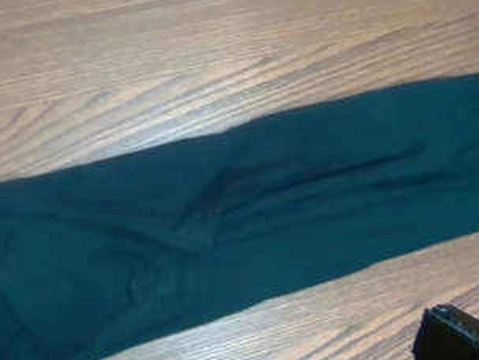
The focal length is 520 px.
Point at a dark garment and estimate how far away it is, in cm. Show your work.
Position in the image: (132, 245)
Edges: (226, 132), (275, 295)
Apparent size = √((275 - 226)² + (295 - 132)²) = 170 px
Real size ≈ 16.3 cm
Depth = focal length × real size / apparent size = 520 × 16.3 / 170 = 49.9 cm
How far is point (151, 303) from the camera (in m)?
0.46
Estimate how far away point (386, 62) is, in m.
0.58
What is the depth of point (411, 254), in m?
0.51
